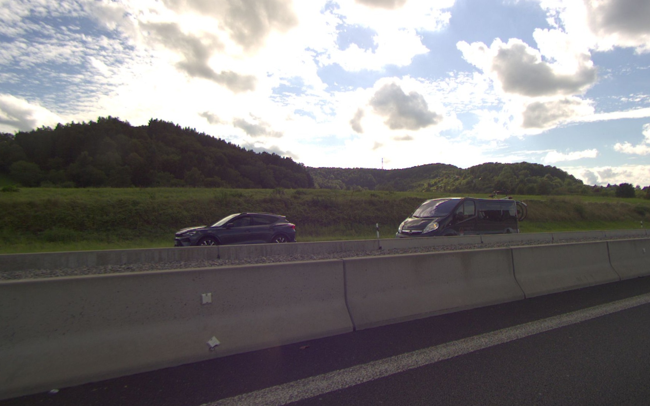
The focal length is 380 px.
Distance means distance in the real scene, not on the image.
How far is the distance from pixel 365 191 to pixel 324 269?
33.0m

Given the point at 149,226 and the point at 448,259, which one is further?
the point at 149,226

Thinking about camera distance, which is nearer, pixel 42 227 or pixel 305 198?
pixel 42 227

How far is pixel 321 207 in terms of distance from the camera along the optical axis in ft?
92.9

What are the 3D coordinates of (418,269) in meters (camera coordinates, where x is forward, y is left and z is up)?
(5.40, -1.32, -0.91)

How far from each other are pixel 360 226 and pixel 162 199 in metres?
13.6

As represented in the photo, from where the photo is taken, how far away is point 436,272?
559 cm

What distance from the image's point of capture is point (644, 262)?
8.98 meters

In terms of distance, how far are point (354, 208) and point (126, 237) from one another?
16142mm

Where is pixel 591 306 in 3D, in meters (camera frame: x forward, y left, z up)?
(5.83, -4.03, -1.51)

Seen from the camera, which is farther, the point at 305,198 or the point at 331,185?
the point at 331,185

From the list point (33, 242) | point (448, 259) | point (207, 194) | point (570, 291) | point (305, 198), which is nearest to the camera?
point (448, 259)

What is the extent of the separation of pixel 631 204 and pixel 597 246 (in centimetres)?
6462

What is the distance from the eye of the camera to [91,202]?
20880 mm

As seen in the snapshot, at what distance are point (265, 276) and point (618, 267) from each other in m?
8.51

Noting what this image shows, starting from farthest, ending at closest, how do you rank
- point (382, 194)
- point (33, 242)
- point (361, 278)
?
point (382, 194) → point (33, 242) → point (361, 278)

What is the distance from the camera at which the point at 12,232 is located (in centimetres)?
1785

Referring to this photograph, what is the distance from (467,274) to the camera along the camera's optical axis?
5953 mm

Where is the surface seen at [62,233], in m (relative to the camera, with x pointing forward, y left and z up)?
(18.36, 12.84, -1.44)

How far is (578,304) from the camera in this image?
588cm

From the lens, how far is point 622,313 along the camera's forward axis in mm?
5503

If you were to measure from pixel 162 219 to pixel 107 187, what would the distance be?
873 centimetres

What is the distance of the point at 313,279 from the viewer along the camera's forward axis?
4.47m
